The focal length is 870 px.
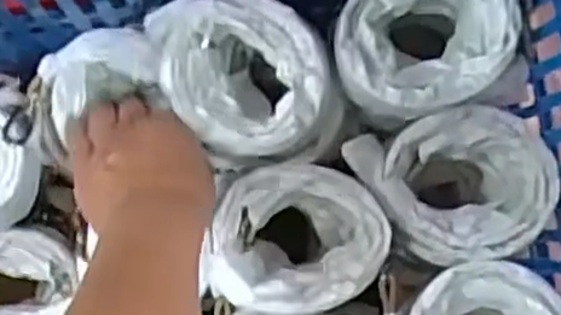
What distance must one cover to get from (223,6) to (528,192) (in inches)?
8.25

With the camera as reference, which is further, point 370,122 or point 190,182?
point 370,122

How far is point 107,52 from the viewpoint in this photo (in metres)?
0.558

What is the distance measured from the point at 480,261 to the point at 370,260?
66 millimetres

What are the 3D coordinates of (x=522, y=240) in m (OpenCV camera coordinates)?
(0.141, 0.048, 0.505)

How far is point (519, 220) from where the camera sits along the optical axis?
0.509 m

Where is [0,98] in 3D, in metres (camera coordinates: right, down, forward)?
(-0.191, -0.041, 0.595)

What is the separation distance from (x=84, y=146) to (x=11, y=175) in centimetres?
6.6

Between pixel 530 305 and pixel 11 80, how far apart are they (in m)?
0.388

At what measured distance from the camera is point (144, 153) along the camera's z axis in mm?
489

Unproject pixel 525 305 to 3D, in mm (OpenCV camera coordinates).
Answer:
(141, 85, 500)

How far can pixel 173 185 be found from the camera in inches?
18.03

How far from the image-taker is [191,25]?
0.511 meters

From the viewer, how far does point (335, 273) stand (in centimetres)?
50.0

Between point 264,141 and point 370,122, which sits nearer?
point 264,141

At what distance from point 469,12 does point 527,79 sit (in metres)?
0.059

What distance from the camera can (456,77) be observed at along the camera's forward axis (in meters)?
0.480

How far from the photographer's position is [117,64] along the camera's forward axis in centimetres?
55.9

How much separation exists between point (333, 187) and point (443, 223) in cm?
7.2

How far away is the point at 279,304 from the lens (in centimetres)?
49.6
